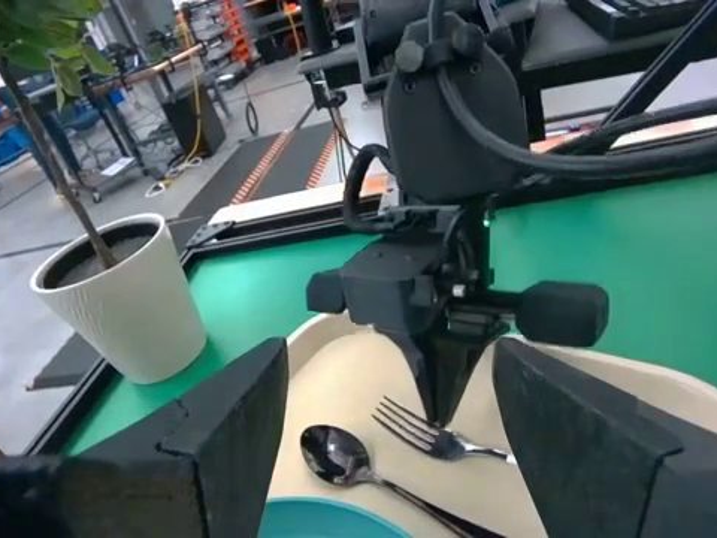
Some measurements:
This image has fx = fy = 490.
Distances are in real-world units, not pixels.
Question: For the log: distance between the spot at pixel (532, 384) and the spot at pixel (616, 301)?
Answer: 37.6 centimetres

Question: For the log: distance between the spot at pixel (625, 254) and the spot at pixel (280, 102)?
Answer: 483.1 centimetres

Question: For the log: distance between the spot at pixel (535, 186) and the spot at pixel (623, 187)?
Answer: 9.5 centimetres

